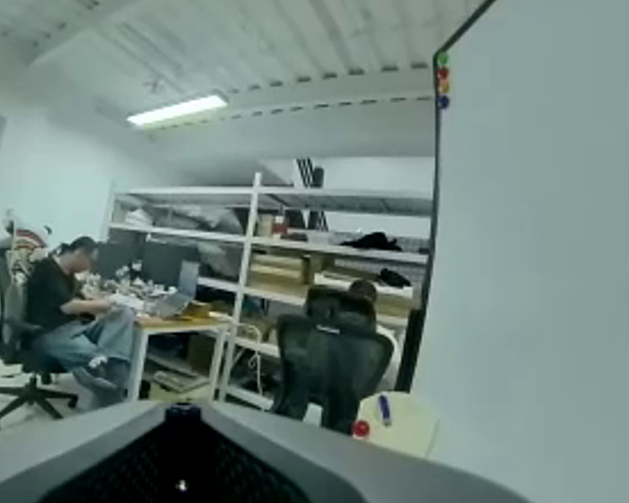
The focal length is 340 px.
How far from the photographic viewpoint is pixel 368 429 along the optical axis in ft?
2.020

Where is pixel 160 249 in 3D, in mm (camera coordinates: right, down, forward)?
(-1207, -11, 2555)

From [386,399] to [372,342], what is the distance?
770 mm

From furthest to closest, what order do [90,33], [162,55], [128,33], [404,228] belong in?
[404,228] > [162,55] > [128,33] > [90,33]

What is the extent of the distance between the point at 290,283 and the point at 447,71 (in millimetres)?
1965

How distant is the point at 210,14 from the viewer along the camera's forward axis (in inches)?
77.77

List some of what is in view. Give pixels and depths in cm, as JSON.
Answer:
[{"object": "tray", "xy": [409, 424], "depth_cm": 61.4}]

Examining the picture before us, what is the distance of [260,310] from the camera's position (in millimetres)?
3013

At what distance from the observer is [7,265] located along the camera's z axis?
4.633 ft

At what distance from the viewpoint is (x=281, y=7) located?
1.944 meters

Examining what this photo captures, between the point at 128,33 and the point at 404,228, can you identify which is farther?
the point at 404,228

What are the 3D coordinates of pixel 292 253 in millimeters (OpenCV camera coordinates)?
(-163, 19, 2731)

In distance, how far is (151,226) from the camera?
130.92 inches

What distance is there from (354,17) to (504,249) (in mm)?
2086

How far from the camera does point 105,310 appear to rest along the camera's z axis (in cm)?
182.9

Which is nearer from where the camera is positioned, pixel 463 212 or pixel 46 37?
pixel 463 212

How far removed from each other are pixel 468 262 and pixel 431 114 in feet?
8.906

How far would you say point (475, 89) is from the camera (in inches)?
24.58
